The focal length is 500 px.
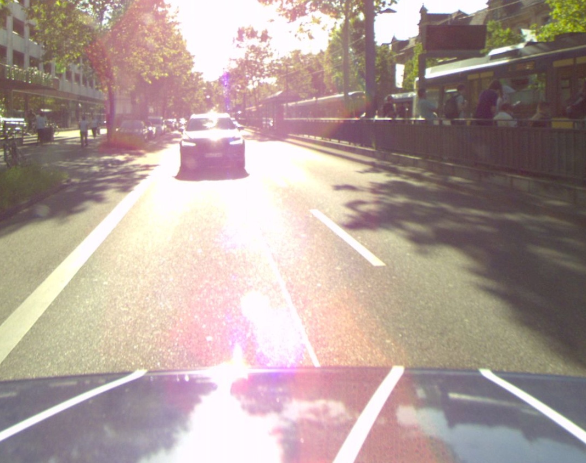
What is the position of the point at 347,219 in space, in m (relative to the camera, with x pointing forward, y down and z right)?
(8.31, -0.24, 0.81)

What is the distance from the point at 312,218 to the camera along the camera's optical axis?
8.36m

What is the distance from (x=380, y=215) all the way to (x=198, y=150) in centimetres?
678

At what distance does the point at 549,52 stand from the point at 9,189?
1378cm

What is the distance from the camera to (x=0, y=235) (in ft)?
23.6

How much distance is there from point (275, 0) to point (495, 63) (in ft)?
29.2

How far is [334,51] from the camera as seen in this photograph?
176 feet

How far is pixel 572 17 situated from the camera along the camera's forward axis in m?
21.3

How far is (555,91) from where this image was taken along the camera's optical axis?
1356 cm

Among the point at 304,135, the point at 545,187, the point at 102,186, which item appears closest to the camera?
the point at 545,187

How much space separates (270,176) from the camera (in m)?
13.6

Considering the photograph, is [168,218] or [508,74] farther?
[508,74]

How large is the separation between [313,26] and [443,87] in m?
7.57

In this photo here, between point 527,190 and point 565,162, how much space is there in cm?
87

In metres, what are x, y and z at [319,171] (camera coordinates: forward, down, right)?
(14.46, -1.73, 0.69)

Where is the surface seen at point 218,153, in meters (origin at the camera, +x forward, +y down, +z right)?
(14.06, -2.21, -2.18)

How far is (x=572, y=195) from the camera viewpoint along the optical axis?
788 centimetres

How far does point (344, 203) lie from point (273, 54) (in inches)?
1789

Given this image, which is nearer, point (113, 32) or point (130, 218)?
point (130, 218)

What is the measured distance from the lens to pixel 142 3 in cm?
2145

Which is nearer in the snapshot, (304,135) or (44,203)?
(44,203)

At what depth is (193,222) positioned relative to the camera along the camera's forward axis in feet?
26.0

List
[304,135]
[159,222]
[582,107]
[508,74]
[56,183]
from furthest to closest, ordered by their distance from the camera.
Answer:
[304,135] > [508,74] > [56,183] > [582,107] > [159,222]
